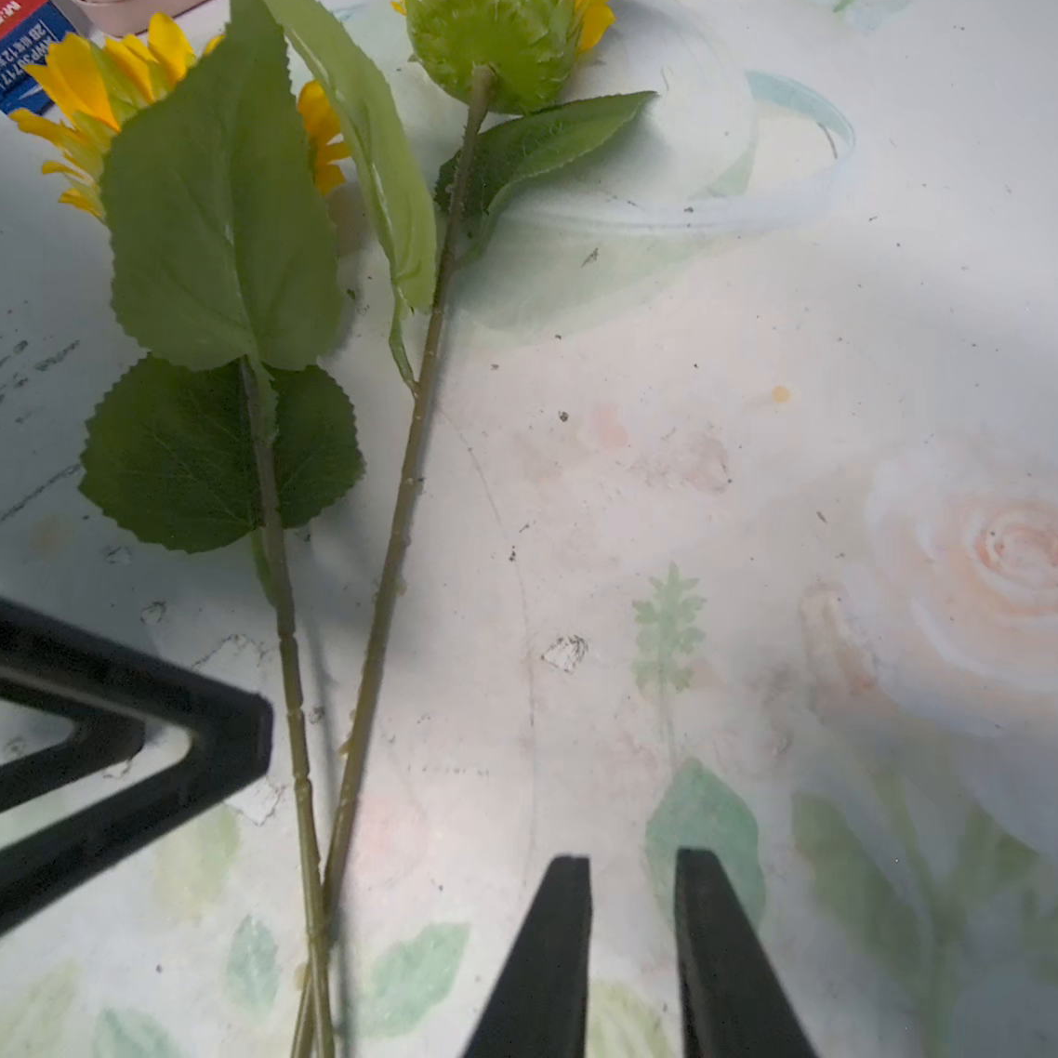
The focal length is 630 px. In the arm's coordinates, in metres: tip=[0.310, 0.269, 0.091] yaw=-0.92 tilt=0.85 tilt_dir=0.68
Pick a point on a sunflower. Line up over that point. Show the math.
Sunflower: pixel (506, 6)
Where the gripper would land: (630, 842)
Offset right in the image: about -0.041 m
Offset up in the image: about 0.236 m
Image right, in the arm's axes = (cos(yaw), sin(yaw)) = (cos(-0.92), sin(-0.92)) = (0.606, -0.796)
Image up, in the arm's axes = (-sin(yaw), cos(yaw)) = (0.796, 0.606)
Move = offset right * image right + offset up * image up = -0.041 * (0.606, -0.796) + 0.236 * (0.796, 0.606) = (0.163, 0.176) m
New position = tip + move = (0.310, 0.269) + (0.163, 0.176) = (0.473, 0.445) m
Distance to move = sqrt(0.163^2 + 0.176^2) = 0.240 m
Lined up to begin with (within 0.02 m)? 0.240 >= 0.02, so no
